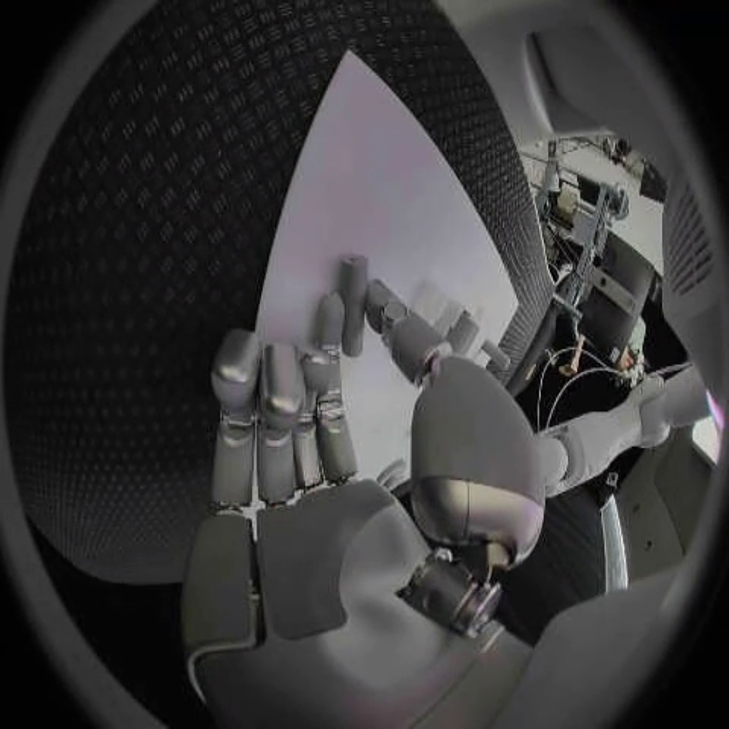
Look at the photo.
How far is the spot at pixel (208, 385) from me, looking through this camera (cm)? Approx. 10.4 cm.
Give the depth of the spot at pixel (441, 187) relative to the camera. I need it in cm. Approx. 11.2 cm.
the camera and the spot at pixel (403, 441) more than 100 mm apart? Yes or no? Yes.
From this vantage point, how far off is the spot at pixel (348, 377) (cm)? Approx. 15.6 cm.
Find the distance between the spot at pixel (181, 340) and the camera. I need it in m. Approx. 0.083 m.
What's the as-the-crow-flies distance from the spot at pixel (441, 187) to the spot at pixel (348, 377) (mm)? Approx. 130 mm.
